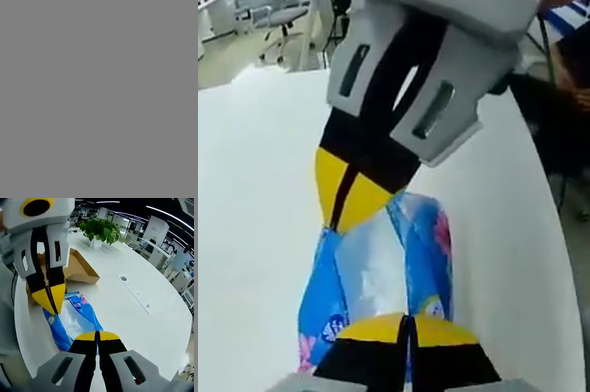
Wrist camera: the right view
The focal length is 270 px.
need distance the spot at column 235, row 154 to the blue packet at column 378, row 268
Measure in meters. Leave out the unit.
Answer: 0.426
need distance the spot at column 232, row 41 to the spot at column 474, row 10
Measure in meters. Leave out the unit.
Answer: 4.166
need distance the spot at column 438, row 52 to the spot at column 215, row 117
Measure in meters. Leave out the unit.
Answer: 0.624
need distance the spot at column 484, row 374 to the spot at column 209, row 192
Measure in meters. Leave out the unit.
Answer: 0.478
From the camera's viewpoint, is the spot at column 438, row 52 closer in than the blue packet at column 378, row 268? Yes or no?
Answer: Yes.
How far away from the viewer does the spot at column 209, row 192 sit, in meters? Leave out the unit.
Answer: 0.388
